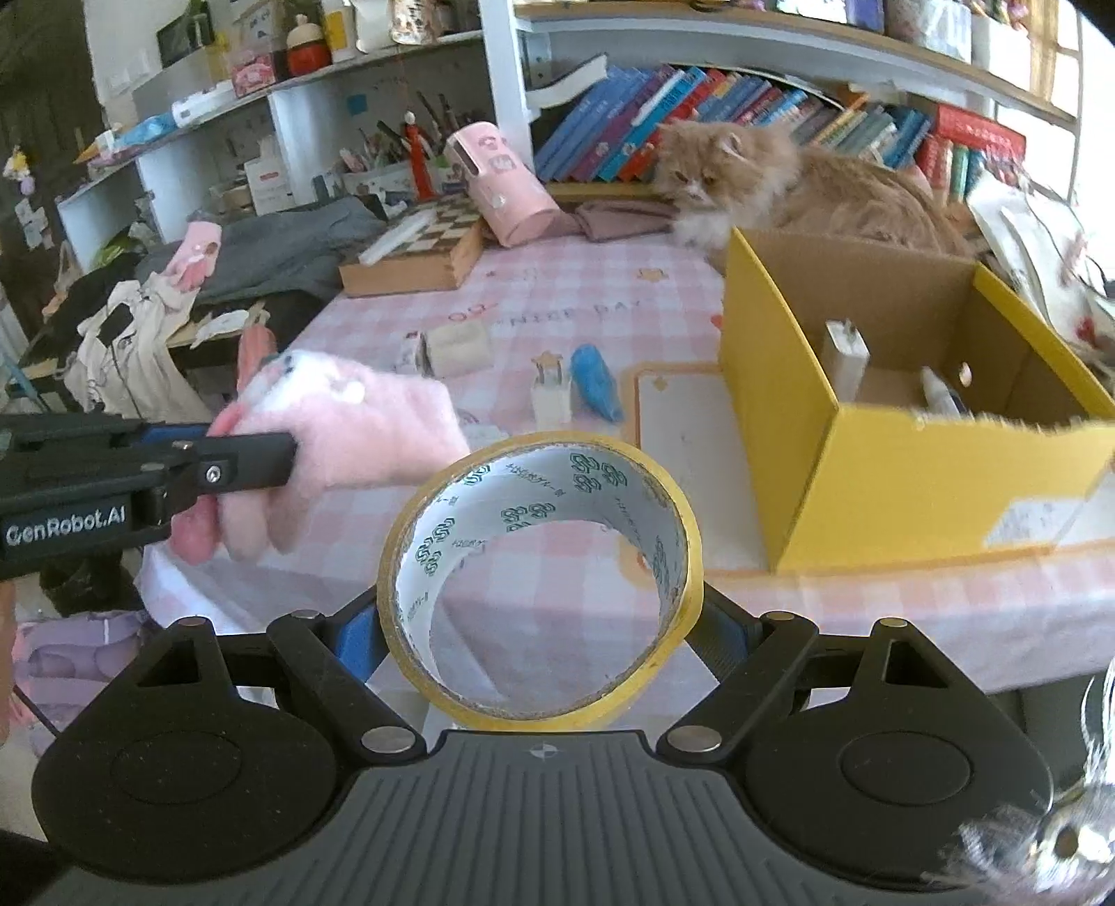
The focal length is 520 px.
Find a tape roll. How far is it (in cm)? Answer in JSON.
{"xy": [555, 476], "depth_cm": 14.0}
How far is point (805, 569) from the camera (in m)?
0.257
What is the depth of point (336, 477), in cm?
16.3
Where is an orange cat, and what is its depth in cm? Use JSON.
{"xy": [725, 174], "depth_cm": 51.3}
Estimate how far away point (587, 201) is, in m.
0.681
